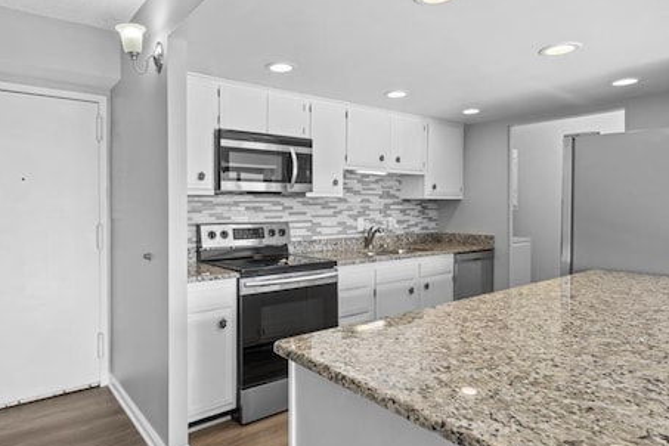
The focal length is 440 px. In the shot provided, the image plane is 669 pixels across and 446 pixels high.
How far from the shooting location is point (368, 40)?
7.45 ft

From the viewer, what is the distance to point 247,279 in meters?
2.53

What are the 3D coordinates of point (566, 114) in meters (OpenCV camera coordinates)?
(2.01, -0.95, 4.01)

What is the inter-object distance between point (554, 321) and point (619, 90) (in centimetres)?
278

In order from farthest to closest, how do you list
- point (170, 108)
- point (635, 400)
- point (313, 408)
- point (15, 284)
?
point (15, 284), point (170, 108), point (313, 408), point (635, 400)

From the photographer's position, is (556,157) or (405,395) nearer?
(405,395)

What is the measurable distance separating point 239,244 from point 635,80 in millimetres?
2918

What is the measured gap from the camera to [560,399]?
2.67ft

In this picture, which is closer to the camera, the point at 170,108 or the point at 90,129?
the point at 170,108

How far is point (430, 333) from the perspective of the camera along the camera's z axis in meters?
1.22

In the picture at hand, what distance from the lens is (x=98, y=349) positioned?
2.91 meters

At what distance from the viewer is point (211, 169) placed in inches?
109

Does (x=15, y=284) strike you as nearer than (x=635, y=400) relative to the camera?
No

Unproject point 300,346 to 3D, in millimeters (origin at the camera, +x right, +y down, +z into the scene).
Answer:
(-90, 310, 1100)

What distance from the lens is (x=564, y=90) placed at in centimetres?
336

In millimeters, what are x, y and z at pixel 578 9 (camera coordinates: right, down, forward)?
(1038, -921, 1968)

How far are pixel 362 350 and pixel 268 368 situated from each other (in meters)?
1.74

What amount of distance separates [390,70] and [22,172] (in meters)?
2.40

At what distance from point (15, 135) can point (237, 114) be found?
54.7 inches

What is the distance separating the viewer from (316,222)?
3.74 metres

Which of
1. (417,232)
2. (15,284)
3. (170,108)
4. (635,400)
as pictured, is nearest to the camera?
(635,400)

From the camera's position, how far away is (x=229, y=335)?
98.6 inches

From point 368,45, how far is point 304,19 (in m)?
0.47
